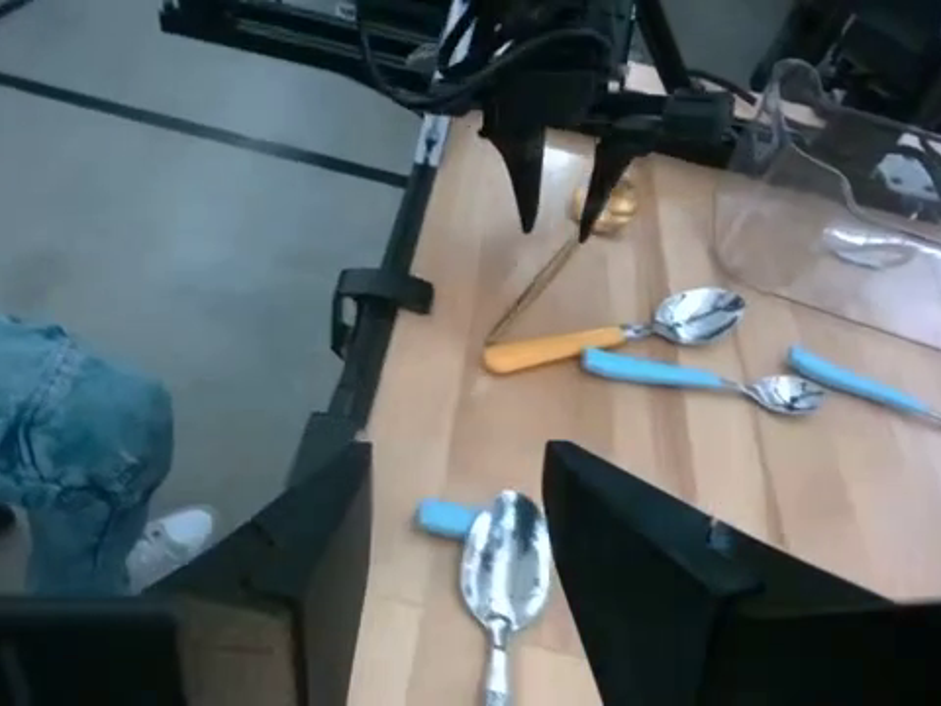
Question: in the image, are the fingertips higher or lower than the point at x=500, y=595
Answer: higher

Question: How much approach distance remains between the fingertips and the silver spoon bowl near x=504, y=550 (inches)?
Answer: approx. 5.6 in

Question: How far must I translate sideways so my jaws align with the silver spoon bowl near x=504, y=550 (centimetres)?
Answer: right 3.7 cm

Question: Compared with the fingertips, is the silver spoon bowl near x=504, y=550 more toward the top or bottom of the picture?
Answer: bottom

